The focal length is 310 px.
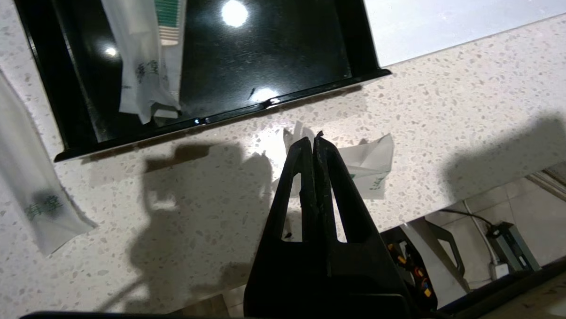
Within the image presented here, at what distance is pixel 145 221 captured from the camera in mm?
225

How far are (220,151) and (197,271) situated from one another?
9.2 cm

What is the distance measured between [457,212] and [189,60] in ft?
4.13

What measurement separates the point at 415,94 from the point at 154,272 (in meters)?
0.25

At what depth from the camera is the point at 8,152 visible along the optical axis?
0.20 meters

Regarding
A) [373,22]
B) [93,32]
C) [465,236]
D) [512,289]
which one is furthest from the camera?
[465,236]

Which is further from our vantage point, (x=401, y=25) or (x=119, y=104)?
(x=401, y=25)

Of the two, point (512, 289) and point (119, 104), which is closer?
point (119, 104)

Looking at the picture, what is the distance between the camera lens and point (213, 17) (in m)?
0.23

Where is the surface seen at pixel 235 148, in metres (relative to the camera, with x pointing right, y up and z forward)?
(-0.037, 0.008, 0.234)

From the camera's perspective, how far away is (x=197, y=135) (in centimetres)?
23.1

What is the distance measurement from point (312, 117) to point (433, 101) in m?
0.10

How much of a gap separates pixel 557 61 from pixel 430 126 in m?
0.14

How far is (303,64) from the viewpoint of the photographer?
23.2 cm

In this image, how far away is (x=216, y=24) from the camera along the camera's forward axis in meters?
0.23

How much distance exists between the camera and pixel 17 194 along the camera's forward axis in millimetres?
201

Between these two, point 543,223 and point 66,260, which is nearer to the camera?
point 66,260

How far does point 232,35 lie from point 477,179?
9.20 inches

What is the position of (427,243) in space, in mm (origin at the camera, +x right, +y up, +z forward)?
(442, -256, 920)

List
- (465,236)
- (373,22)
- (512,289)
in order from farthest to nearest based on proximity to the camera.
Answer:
(465,236)
(512,289)
(373,22)

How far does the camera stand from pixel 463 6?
260mm

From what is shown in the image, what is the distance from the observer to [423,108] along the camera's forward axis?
0.25 meters

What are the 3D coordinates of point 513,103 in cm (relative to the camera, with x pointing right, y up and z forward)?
(20.2, 4.9, 26.2)
